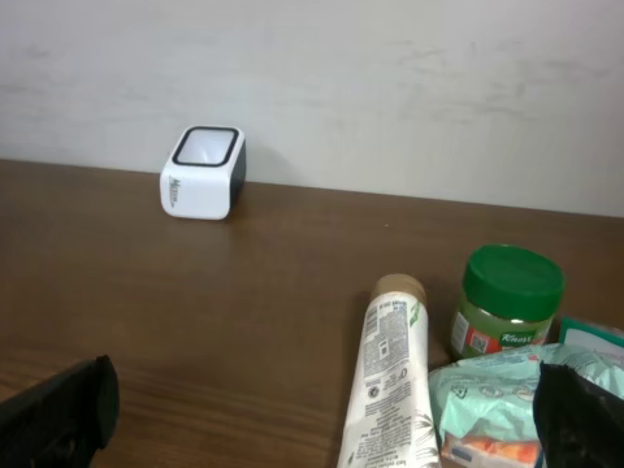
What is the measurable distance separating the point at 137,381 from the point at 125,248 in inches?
8.08

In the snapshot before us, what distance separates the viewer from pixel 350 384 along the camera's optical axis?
12.36 inches

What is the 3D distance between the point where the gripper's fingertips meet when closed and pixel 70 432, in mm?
50

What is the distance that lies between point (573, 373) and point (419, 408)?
16.8 cm

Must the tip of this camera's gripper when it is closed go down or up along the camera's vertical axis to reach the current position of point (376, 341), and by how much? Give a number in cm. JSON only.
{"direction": "down", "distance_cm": 4.2}

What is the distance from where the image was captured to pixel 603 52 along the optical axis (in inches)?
19.47

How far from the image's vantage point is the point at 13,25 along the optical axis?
2.016 ft

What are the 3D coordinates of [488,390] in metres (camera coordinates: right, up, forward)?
(0.099, -0.088, 0.236)

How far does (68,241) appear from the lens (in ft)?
1.601

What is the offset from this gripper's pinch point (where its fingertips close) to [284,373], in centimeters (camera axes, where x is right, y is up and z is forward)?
(-2.2, -7.2, 22.7)

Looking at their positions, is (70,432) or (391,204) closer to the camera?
(70,432)

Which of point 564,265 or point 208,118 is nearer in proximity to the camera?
point 564,265

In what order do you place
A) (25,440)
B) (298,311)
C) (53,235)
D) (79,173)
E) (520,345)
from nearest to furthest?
(25,440) < (520,345) < (298,311) < (53,235) < (79,173)

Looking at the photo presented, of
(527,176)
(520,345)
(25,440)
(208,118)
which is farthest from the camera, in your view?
(208,118)

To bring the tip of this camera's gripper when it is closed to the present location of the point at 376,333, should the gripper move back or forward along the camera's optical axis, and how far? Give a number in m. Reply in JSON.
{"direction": "forward", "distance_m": 0.212}

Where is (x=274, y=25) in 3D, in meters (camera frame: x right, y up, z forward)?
(-0.048, 0.274, 0.550)

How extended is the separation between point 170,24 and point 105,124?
194mm

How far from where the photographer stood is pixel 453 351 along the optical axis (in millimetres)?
340

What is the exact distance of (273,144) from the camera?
626 millimetres

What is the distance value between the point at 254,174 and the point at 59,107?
1.073 ft

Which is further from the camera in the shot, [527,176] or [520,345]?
[527,176]

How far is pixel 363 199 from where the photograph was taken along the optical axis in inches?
23.80

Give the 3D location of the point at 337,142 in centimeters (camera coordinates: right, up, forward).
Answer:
(3.7, 13.2, 60.6)

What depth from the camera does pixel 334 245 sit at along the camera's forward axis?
0.492m

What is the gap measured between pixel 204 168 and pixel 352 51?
0.802 ft

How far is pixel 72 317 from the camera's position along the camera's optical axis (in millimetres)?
372

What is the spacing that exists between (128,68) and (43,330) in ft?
1.359
